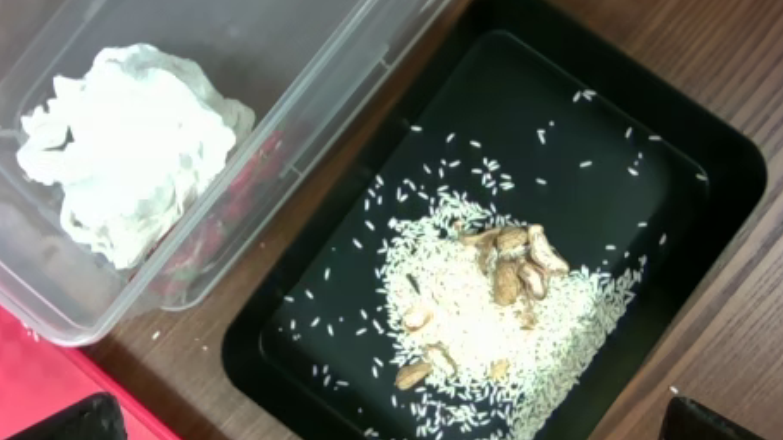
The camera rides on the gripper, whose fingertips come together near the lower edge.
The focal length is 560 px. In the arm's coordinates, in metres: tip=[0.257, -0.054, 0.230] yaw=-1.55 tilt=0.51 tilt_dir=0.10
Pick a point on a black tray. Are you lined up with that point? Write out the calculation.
Black tray: pixel (520, 57)
Going straight down, the gripper lands at: (410, 310)
Offset right in the picture ≈ 0.066 m
Offset up in the picture ≈ 0.152 m
Picture right, in the arm's axes = (cos(yaw), sin(yaw)) = (cos(-1.55), sin(-1.55)) = (0.021, -1.000)
Picture up, in the arm's axes = (-sin(yaw), cos(yaw)) = (1.000, 0.021)
Move = offset right × picture right + offset up × picture up = 0.066 × (0.021, -1.000) + 0.152 × (1.000, 0.021) = (0.153, -0.063) m
Goal = tip + move = (0.257, -0.054) + (0.153, -0.063) = (0.410, -0.117) m
Distance to move = √(0.153² + (-0.063)²) = 0.165 m
Lined up (within 0.02 m)? 0.165 ≥ 0.02, so no
